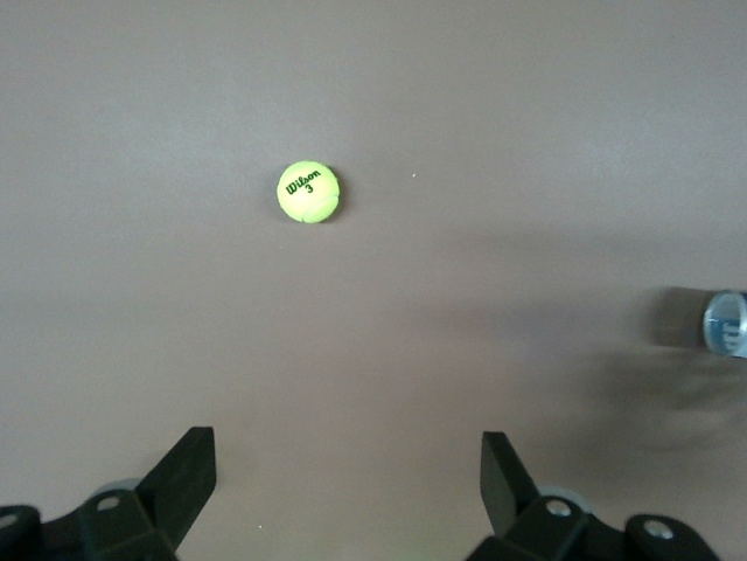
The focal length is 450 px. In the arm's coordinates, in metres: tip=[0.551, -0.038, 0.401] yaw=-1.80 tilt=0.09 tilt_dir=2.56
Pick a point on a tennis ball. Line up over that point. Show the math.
Tennis ball: pixel (307, 187)
Going straight down, the gripper lands at: (378, 280)
Offset right in the picture ≈ -0.072 m
Offset up in the picture ≈ 0.112 m
Picture right, in the arm's axes = (cos(yaw), sin(yaw)) = (cos(-1.80), sin(-1.80)) = (-0.227, -0.974)
Picture up, in the arm's axes = (-sin(yaw), cos(yaw)) = (0.974, -0.227)
Move = offset right × picture right + offset up × picture up = -0.072 × (-0.227, -0.974) + 0.112 × (0.974, -0.227) = (0.125, 0.045) m
Goal = tip + move = (0.551, -0.038) + (0.125, 0.045) = (0.676, 0.007) m
Length of the move = √(0.125² + 0.045²) = 0.133 m
Lined up before the move (within 0.02 m)? 0.133 ≥ 0.02, so no
